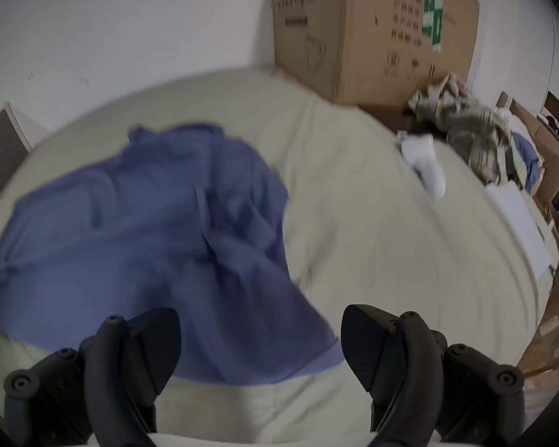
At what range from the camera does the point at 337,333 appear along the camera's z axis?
143mm

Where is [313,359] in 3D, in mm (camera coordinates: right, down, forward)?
(26, 100, 129)

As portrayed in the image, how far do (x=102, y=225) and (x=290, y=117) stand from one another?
34.7 cm

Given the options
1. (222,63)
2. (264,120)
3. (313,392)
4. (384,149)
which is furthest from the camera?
(222,63)

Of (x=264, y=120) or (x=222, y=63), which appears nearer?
(x=264, y=120)

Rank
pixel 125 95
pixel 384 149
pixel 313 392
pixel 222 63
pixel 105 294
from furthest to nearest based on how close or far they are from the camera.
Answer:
pixel 222 63, pixel 125 95, pixel 384 149, pixel 105 294, pixel 313 392

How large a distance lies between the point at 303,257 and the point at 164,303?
0.479 feet

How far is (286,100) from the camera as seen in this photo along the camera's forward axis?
0.402 metres

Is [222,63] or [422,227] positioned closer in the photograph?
[422,227]

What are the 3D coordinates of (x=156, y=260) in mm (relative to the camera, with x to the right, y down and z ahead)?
(-138, 43, 202)

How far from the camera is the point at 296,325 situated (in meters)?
0.144

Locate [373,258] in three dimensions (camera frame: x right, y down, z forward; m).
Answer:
(0.090, 0.033, 0.183)

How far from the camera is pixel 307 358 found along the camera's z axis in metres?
0.129

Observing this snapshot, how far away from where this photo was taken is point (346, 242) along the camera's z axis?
19.2 centimetres

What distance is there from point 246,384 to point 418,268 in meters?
0.188

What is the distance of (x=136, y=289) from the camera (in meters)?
0.181

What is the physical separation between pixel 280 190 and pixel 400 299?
6.42 inches

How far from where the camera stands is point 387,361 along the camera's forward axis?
0.071 metres

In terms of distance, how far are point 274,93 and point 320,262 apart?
0.435 meters

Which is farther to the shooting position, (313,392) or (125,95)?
(125,95)

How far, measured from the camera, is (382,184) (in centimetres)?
24.5

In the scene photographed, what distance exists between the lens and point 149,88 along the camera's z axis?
54.2cm

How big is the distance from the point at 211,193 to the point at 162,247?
8.1 centimetres
